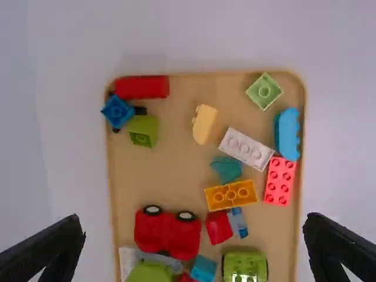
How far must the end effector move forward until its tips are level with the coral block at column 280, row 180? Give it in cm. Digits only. 16.8
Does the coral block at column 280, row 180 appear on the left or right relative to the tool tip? right
